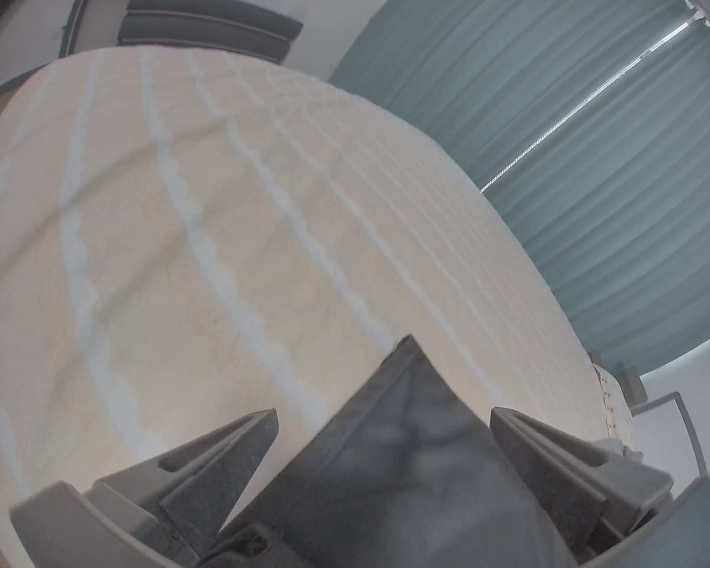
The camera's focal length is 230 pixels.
**the spot at [506, 336] vs the spot at [571, 309], which is further away**
The spot at [571, 309]

**the spot at [352, 401] vs the spot at [343, 213], which is further away**
The spot at [343, 213]

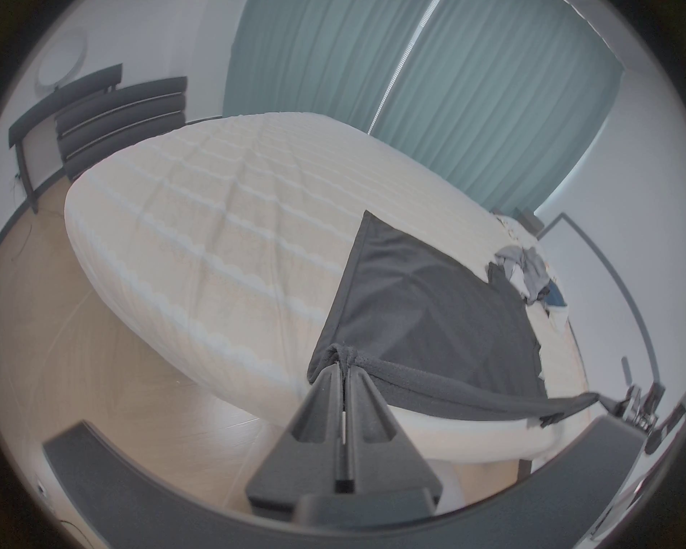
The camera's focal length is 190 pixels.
**the spot at [309, 131] vs the spot at [374, 240], which is further away**
The spot at [309, 131]

**the spot at [466, 262] vs the spot at [468, 219], which is further away**
The spot at [468, 219]

